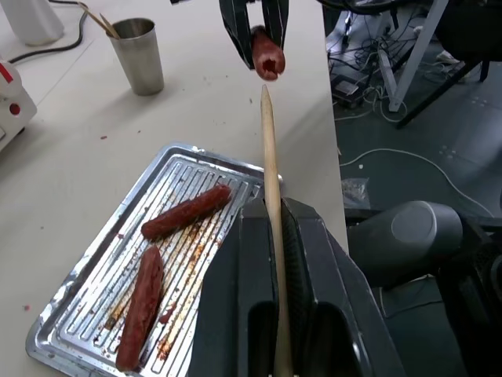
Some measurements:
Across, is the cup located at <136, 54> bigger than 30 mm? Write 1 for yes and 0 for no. 1
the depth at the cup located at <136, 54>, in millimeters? About 388 mm
